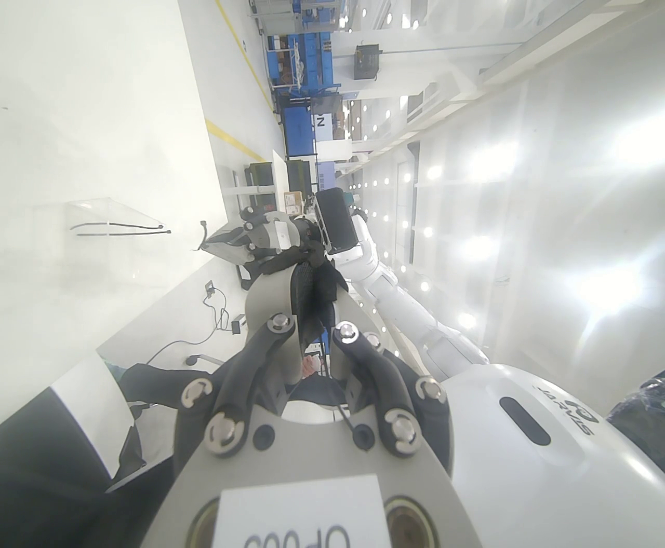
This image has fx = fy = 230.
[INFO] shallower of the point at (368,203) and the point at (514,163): The point at (514,163)
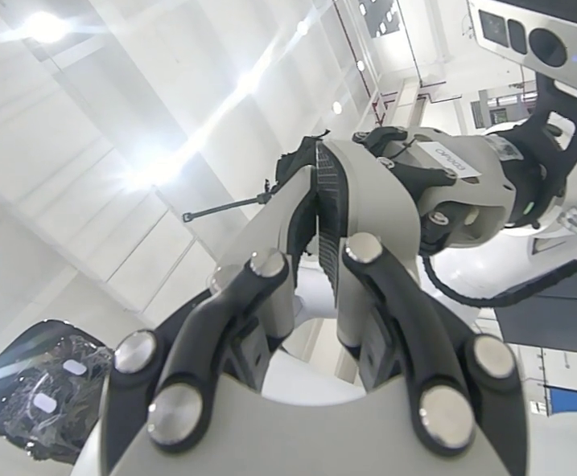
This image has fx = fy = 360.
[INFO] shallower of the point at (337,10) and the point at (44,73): The point at (44,73)
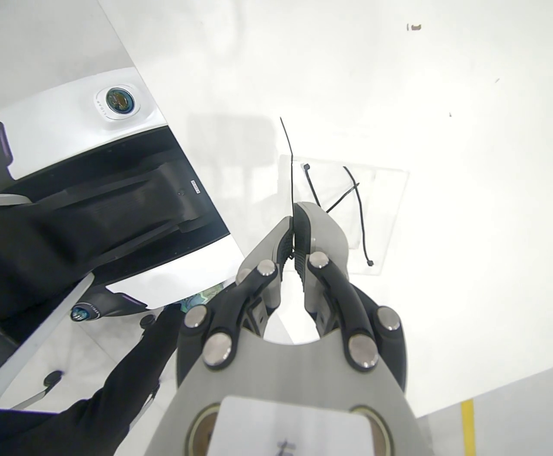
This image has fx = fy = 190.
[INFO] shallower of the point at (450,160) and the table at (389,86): The table at (389,86)
